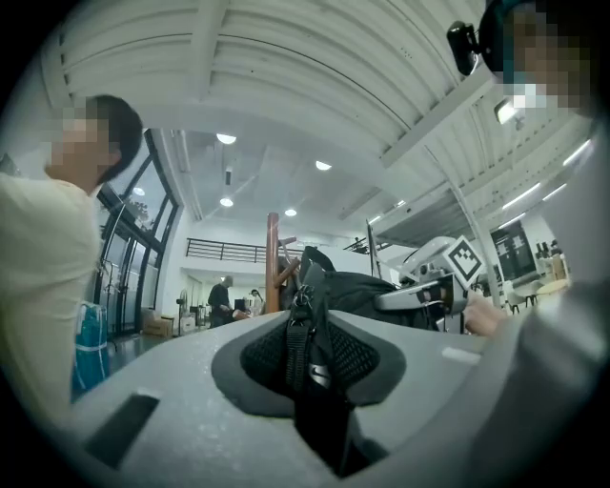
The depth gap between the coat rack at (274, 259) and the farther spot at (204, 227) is 17.7 ft.
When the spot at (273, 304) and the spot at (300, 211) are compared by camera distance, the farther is the spot at (300, 211).
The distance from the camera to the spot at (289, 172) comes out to 15.5 ft.
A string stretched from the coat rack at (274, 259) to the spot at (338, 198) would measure 20.4 ft.
